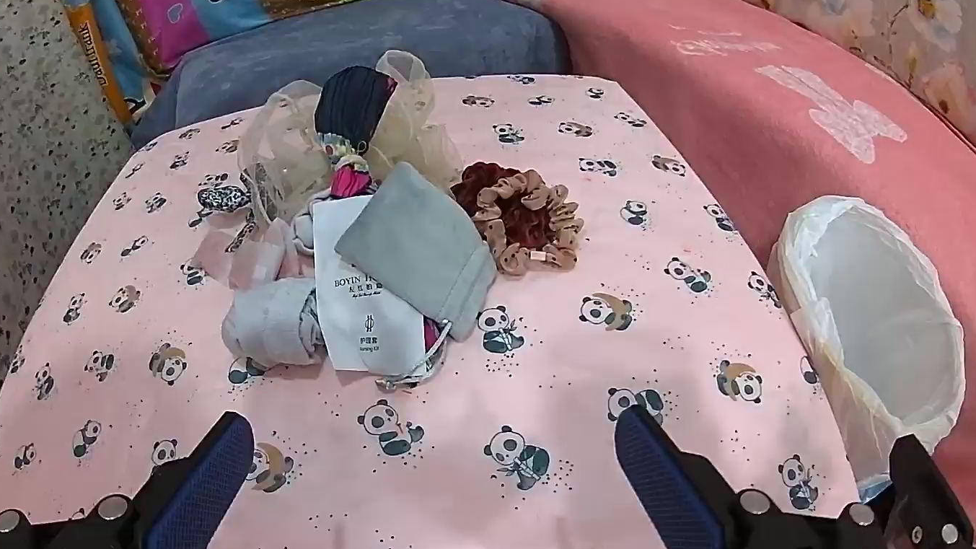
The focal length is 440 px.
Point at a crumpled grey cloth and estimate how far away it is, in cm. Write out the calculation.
Pixel: (270, 321)
Opposite edges: (264, 283), (277, 365)
Size in the image = sqrt((277 - 264)^2 + (365 - 283)^2) = 83 px
Real size ≈ 4.9 cm
Distance from the camera = focal length * real size / size in the image = 440 * 4.9 / 83 = 26.0 cm
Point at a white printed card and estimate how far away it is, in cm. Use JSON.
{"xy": [357, 310], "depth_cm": 25.9}
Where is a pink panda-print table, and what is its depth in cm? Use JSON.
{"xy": [501, 534], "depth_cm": 18.9}
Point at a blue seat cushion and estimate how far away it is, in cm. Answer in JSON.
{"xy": [371, 29], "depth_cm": 74.5}
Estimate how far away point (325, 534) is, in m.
0.20
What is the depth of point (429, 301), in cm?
25.7
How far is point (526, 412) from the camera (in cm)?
23.3
